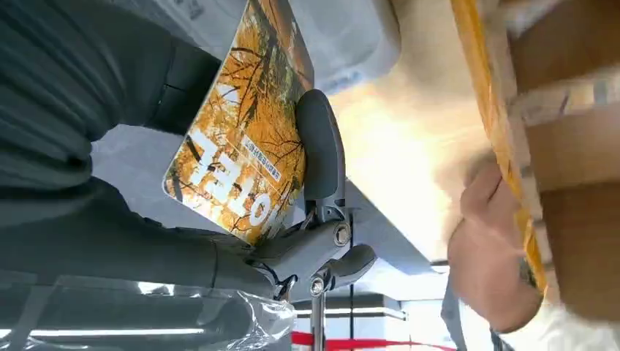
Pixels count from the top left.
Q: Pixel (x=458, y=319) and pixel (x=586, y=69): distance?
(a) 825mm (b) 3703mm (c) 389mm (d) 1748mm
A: (b) 3703mm
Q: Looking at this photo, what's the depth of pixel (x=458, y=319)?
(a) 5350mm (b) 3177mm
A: (b) 3177mm
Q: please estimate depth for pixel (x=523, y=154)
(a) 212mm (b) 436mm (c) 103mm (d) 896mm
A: (c) 103mm
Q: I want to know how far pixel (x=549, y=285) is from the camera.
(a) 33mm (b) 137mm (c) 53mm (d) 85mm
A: (b) 137mm
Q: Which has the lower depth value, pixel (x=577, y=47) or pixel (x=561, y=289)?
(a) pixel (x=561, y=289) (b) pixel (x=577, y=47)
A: (b) pixel (x=577, y=47)
